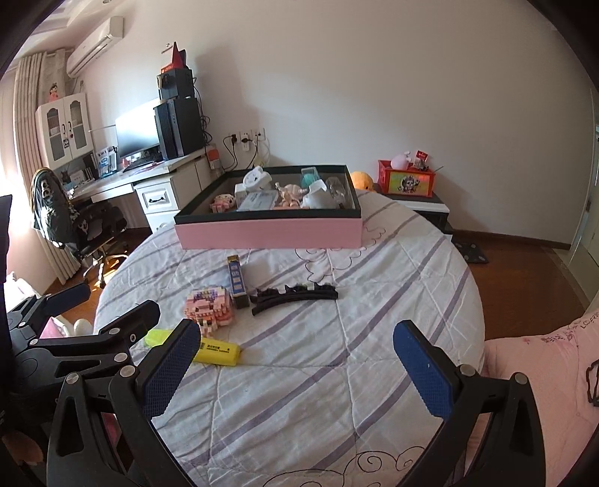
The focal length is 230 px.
Operator: Work out whether the point at (147, 111) or the pink box located at (268, 229) is the more distant one.
a) the point at (147, 111)
b) the pink box located at (268, 229)
Robot: a)
Operator: Say which is more distant from the camera: the low cabinet located at (431, 204) or the black hair clip located at (294, 294).
a) the black hair clip
b) the low cabinet
Robot: b)
Operator: is the point at (260, 236) further away than 63 cm from cam
a) No
b) Yes
Robot: a)
Operator: Give me the range from the camera to the yellow highlighter located at (217, 350).
a) 9 cm
b) 18 cm
c) 36 cm
Robot: b)
Operator: Guess how far the point at (300, 151) is from the lens.
a) 137 cm
b) 220 cm
Robot: a)
